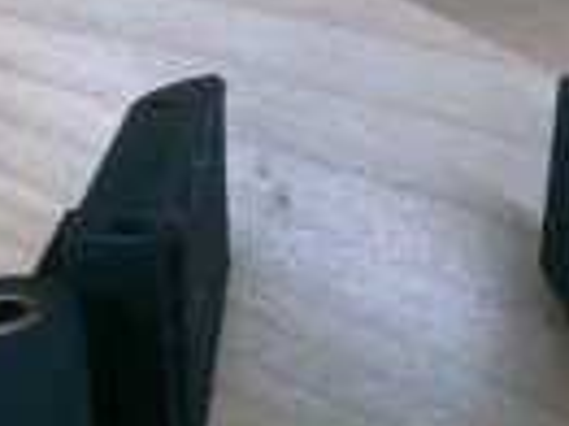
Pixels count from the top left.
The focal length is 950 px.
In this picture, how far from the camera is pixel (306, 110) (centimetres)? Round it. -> About 12 centimetres
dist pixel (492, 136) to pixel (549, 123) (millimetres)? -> About 8 millimetres
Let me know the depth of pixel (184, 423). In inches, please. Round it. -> About 3 inches
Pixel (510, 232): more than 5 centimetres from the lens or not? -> Yes
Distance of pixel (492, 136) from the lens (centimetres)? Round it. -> About 12 centimetres
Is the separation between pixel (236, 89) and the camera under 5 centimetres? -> No
